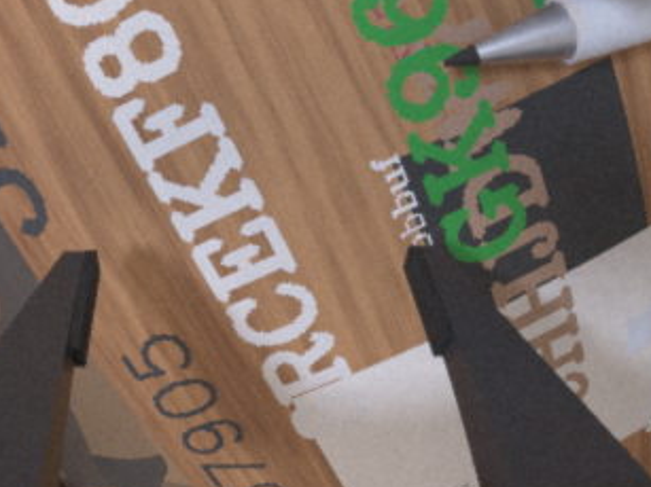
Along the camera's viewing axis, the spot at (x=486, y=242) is 13.4 cm out.
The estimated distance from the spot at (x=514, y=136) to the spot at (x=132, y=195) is 8.2 cm.
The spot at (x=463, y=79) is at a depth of 11.7 cm.
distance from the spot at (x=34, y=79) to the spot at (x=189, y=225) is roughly 4.4 cm
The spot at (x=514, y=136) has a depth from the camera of 12.4 cm.
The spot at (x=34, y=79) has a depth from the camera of 10.5 cm.
